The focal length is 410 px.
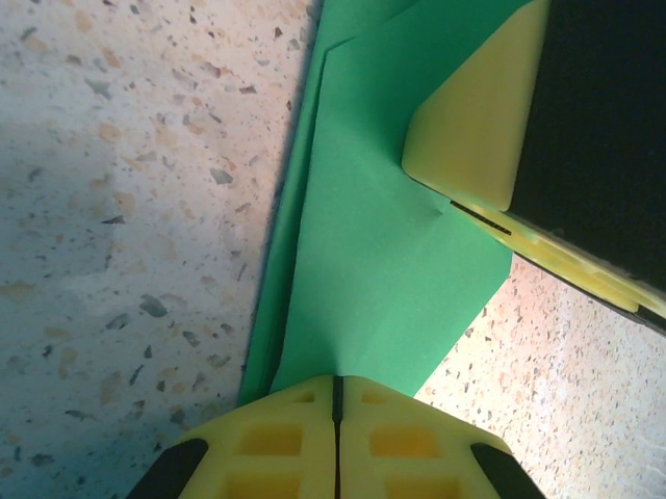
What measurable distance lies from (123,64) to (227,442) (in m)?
0.062

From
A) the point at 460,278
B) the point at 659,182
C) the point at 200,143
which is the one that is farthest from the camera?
the point at 460,278

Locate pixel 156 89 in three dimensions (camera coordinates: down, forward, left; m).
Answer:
(-0.027, 0.068, 0.030)

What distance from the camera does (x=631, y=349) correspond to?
0.232 meters

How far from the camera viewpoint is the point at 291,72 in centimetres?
8.3

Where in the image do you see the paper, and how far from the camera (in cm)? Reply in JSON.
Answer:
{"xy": [385, 260], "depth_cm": 10.2}

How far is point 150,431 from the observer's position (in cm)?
7.2

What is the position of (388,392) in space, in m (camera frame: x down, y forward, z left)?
(0.028, 0.080, -0.011)

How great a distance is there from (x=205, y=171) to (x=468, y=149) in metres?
0.048

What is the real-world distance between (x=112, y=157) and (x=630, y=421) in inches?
11.96

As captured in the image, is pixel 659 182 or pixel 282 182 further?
pixel 282 182

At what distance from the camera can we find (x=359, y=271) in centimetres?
9.8

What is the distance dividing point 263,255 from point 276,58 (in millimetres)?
40

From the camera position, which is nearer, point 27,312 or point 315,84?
point 27,312

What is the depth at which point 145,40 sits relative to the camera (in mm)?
66

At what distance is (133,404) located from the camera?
70 millimetres

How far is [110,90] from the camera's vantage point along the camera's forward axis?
0.064 m

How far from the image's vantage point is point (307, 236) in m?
0.088
